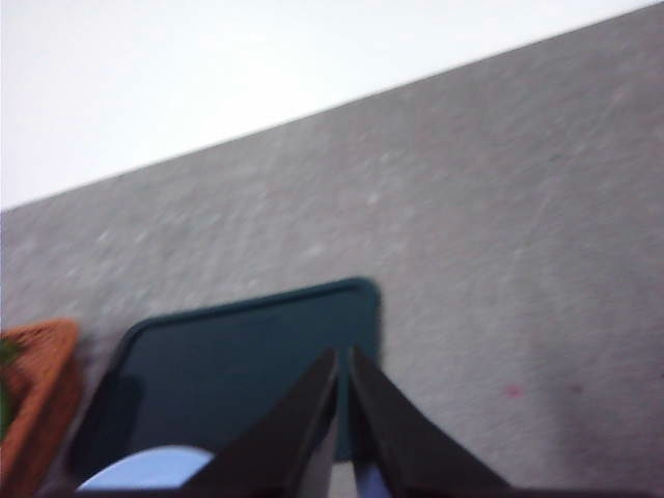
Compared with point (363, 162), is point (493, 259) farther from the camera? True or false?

False.

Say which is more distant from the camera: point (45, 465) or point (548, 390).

Point (45, 465) is further away.

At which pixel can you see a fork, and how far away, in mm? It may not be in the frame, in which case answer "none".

none

